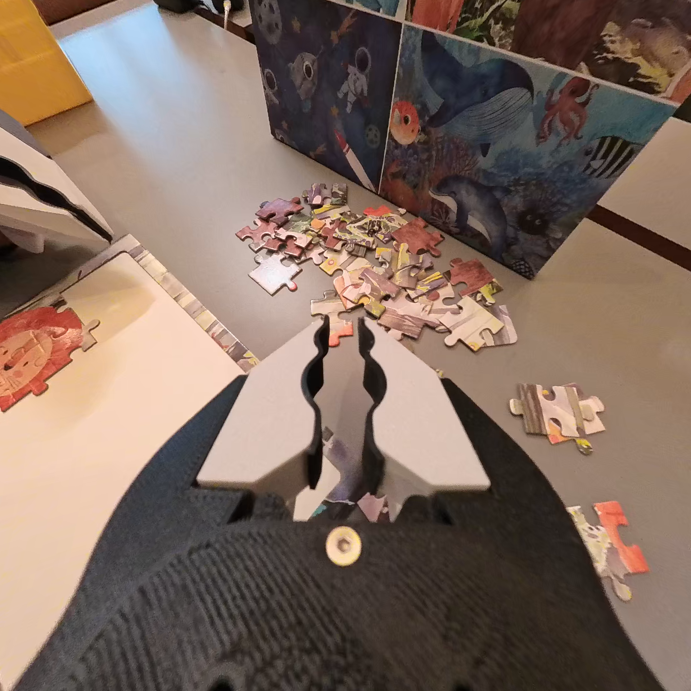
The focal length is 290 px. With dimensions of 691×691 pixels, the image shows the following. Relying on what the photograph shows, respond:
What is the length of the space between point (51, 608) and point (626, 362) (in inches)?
14.44

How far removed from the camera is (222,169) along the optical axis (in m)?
0.299

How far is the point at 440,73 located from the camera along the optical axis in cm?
17.7

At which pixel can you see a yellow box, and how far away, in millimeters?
(34, 56), 314 millimeters

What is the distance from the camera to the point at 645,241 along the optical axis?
0.751 ft

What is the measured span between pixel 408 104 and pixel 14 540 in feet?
1.212

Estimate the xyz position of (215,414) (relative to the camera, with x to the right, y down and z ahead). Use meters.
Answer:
(-0.036, 0.019, 0.080)

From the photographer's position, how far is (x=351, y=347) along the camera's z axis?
0.683ft

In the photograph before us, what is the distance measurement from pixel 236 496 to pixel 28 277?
0.331m

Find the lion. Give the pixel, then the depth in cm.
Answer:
(34, 355), 22.0 cm

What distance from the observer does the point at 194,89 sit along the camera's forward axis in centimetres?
36.6

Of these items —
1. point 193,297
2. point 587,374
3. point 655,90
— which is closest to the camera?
point 655,90

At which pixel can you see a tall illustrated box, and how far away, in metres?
[467,131], 0.187 metres

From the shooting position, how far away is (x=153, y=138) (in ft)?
1.080

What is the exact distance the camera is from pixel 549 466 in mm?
169

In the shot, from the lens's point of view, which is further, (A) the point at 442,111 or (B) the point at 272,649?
(A) the point at 442,111

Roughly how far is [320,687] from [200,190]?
34.8 centimetres

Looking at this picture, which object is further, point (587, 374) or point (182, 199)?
point (182, 199)

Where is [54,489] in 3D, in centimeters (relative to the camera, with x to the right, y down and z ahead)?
(-18.0, 8.9, 17.9)

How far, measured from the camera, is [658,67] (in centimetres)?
12.3
